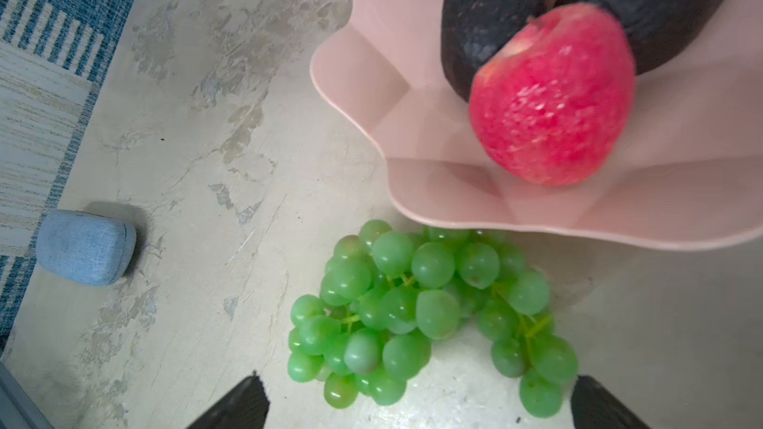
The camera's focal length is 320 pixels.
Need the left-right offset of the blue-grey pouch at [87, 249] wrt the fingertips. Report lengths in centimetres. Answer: Looks like 30.3 centimetres left.
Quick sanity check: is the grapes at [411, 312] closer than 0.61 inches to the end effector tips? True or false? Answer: False
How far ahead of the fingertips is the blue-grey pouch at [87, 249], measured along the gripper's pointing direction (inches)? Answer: Close to 7.5 inches.
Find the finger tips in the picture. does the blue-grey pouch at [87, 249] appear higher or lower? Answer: The blue-grey pouch at [87, 249] is higher in the picture.
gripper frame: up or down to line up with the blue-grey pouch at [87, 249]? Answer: You'd move down.
